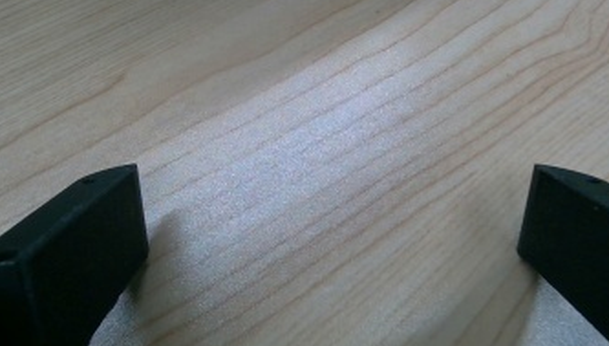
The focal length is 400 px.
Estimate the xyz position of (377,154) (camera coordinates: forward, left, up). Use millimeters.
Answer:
(132, -24, 6)

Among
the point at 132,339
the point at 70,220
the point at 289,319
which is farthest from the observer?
the point at 289,319

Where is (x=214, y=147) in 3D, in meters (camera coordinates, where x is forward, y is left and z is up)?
(0.129, 0.029, 0.008)

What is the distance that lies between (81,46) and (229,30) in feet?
0.179

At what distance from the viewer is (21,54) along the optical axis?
0.454 ft

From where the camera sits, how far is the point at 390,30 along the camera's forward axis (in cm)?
15.4

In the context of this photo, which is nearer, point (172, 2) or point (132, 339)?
point (132, 339)

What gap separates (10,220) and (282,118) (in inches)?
3.50

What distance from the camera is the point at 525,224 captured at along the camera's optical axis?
97 mm

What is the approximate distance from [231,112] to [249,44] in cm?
3.0

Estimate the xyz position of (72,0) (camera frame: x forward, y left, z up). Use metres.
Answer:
(0.150, 0.091, 0.068)

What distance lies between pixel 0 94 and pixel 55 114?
0.022m

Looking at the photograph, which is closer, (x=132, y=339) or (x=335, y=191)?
(x=132, y=339)

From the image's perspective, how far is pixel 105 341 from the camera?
3.46 inches

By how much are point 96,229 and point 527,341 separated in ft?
0.376

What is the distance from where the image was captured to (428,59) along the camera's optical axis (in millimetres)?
150

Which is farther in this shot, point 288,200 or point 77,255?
point 288,200

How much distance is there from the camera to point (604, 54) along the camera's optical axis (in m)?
0.157

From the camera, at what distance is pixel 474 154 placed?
13.5 centimetres

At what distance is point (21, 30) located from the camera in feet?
0.468

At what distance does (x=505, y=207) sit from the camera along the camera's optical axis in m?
0.129

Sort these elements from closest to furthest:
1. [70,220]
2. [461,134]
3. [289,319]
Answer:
[70,220] < [289,319] < [461,134]
